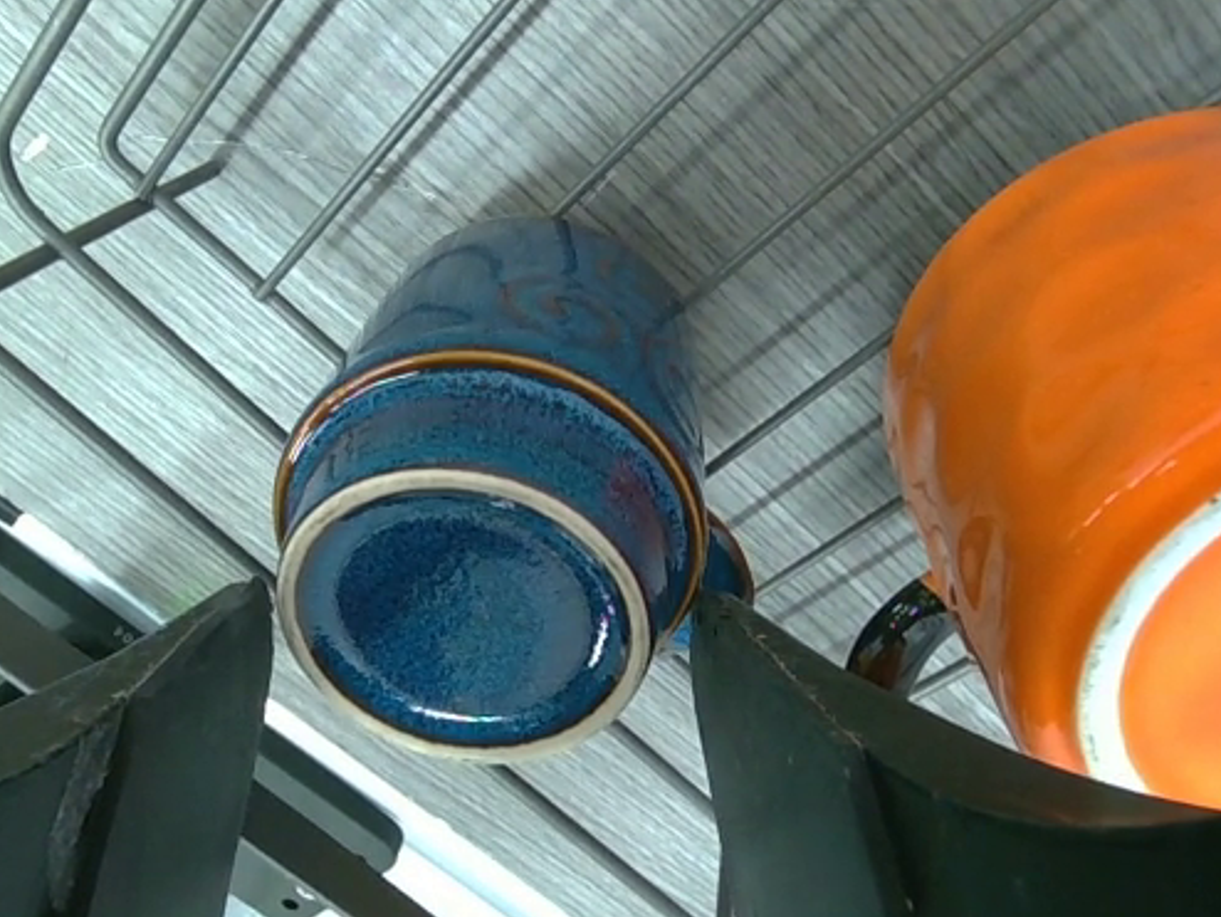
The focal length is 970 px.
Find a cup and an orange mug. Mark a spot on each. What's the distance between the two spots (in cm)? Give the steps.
Cup: at (488, 507), depth ≈ 12.1 cm
Orange mug: at (1081, 404), depth ≈ 11.5 cm
Difference across the image ≈ 7.2 cm
Depth difference = 12.1 - 11.5 = 0.6 cm
Straight-line distance = √(difference across the image² + depth difference²) = √(7.2² + 0.6²) = 7.2 cm
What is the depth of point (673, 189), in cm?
19.4
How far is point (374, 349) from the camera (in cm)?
14.2
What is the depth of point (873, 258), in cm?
19.4
